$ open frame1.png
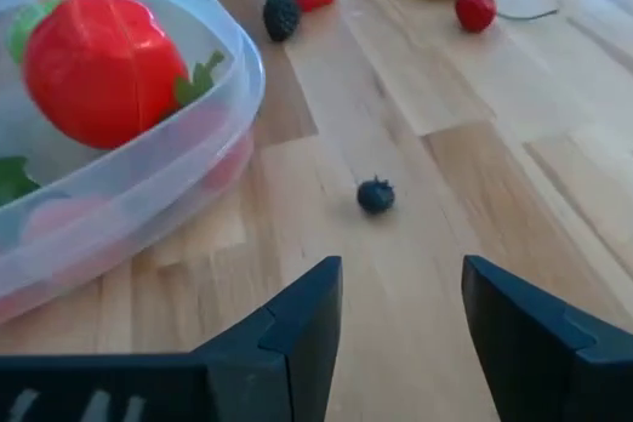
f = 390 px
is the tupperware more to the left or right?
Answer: left
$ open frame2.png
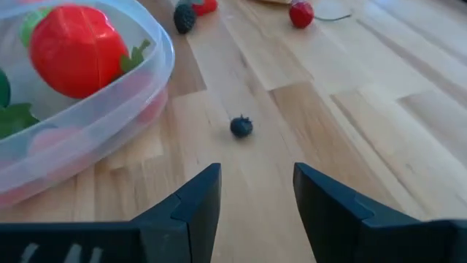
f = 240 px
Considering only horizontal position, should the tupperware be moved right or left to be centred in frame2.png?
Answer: right
